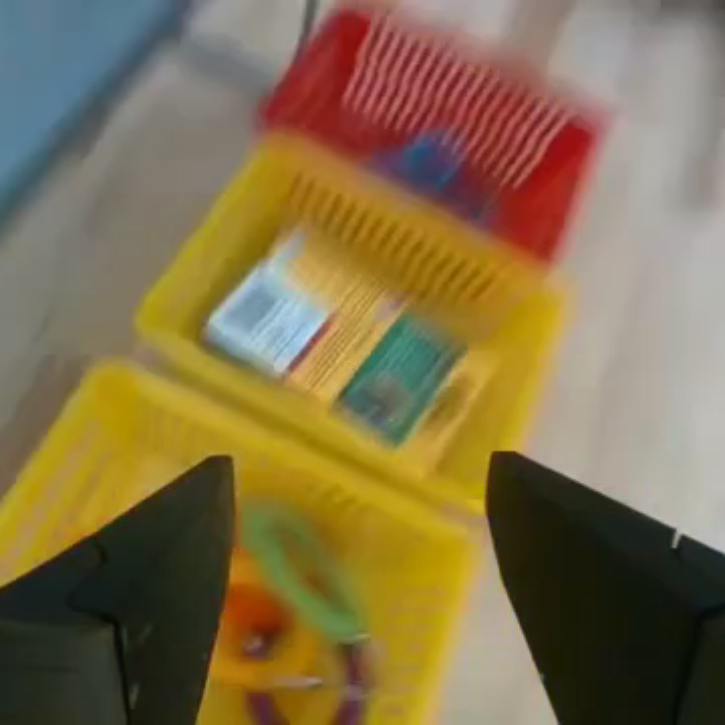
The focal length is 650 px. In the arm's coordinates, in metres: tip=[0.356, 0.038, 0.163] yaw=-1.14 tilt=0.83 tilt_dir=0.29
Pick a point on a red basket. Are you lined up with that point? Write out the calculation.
Red basket: at (438, 111)
Spot straight below the gripper: (286, 594)
Error right in the image ≈ 0.082 m
Error up in the image ≈ 0.260 m
Image right, in the arm's axes = (cos(yaw), sin(yaw)) = (cos(-1.14), sin(-1.14)) = (0.418, -0.909)
Image up, in the arm's axes = (-sin(yaw), cos(yaw)) = (0.909, 0.418)
Move = error right * image right + error up * image up = 0.082 * (0.418, -0.909) + 0.260 * (0.909, 0.418) = (0.271, 0.034) m
New position = tip + move = (0.356, 0.038) + (0.271, 0.034) = (0.627, 0.072) m
Distance to move = sqrt(0.271^2 + 0.034^2) = 0.273 m
Lined up (within 0.02 m)? 0.273 >= 0.02, so no
